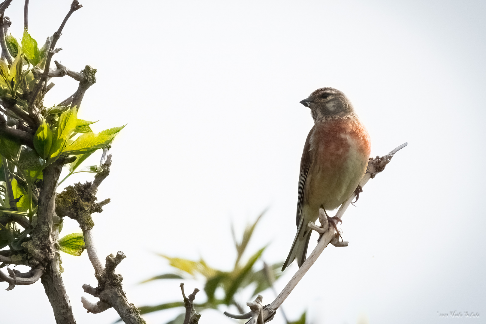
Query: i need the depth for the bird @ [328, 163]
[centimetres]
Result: 30.4 centimetres.
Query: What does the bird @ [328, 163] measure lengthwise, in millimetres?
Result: 123 millimetres.
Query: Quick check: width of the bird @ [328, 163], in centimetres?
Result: 4.5 centimetres.
